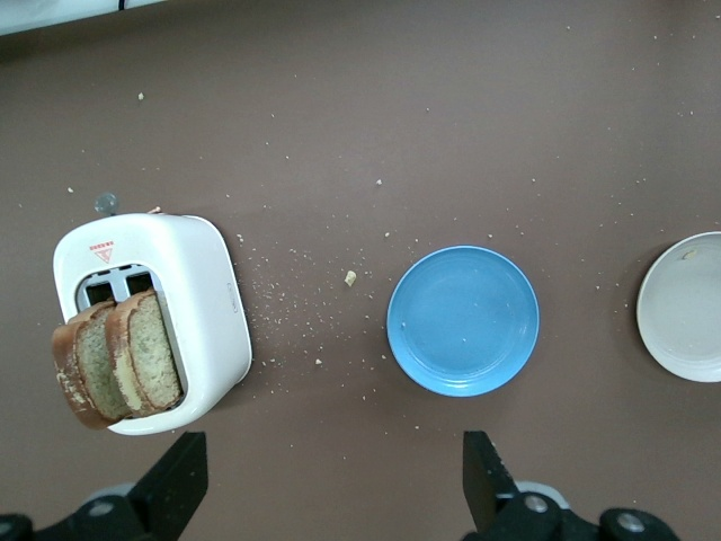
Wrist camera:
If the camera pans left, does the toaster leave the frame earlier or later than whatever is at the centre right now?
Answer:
later
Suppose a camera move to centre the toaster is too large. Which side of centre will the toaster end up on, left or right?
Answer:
right
